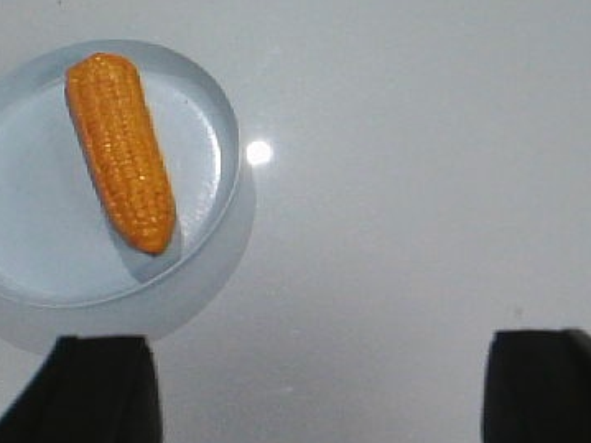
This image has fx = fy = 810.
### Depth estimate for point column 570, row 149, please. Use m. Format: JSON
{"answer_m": 0.482}

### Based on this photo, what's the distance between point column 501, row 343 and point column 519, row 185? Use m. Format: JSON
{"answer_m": 0.381}

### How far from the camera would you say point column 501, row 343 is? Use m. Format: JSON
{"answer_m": 0.110}

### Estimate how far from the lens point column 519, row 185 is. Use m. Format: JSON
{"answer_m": 0.475}

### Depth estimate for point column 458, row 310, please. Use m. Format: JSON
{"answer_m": 0.445}

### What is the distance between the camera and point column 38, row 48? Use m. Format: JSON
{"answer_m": 0.549}

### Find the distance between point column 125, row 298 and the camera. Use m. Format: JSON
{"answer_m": 0.464}

